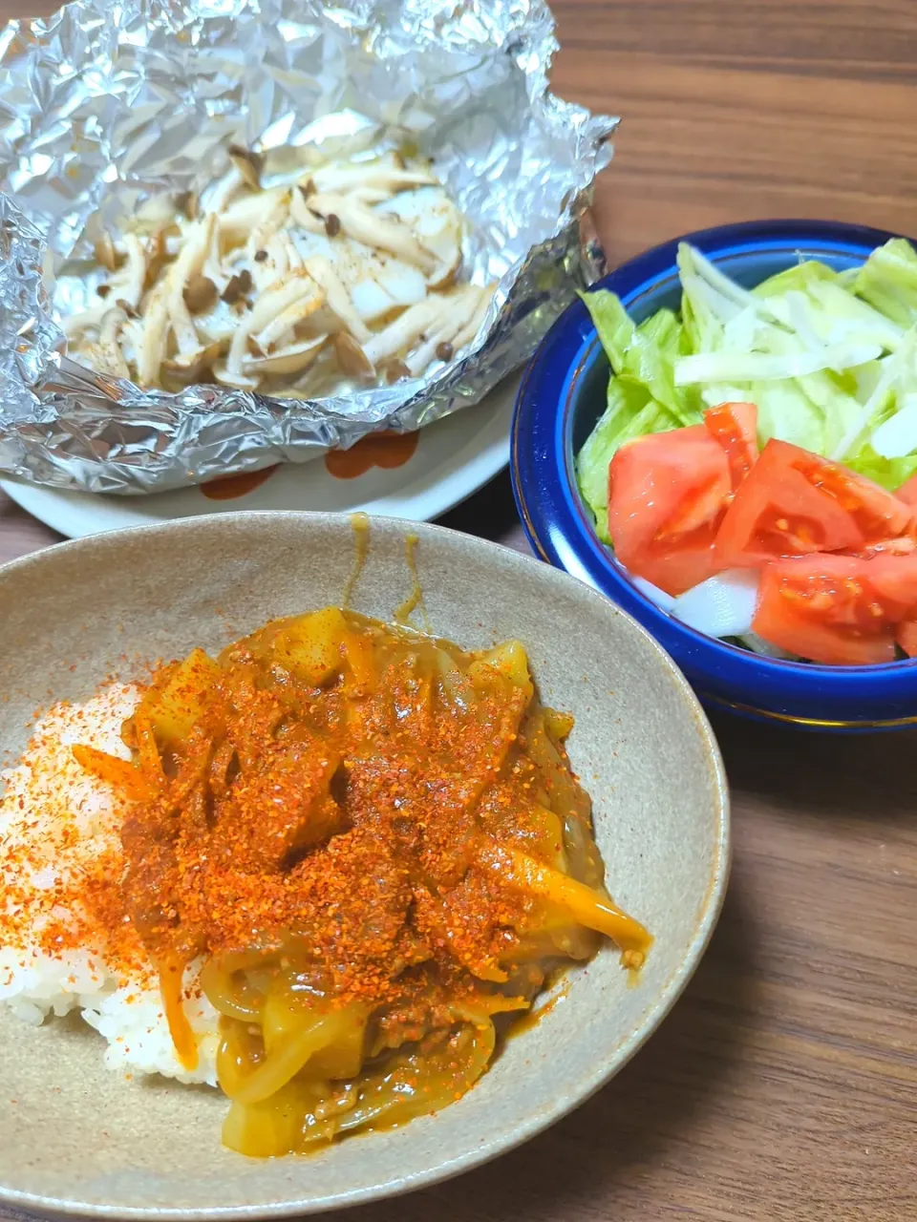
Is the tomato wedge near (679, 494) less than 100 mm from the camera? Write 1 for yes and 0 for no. 0
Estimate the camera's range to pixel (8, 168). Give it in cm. The depth is 37.7 cm.
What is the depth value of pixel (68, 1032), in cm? 25.7 cm from the camera.
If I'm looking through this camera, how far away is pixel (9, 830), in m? 0.266 m.
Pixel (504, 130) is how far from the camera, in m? The depth is 0.384 m.
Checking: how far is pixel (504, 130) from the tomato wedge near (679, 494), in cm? Somewhere around 16.6 cm.
